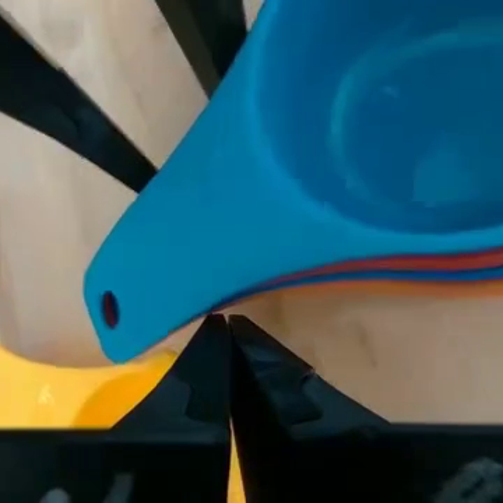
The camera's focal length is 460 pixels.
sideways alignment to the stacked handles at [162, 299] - 0.016m left
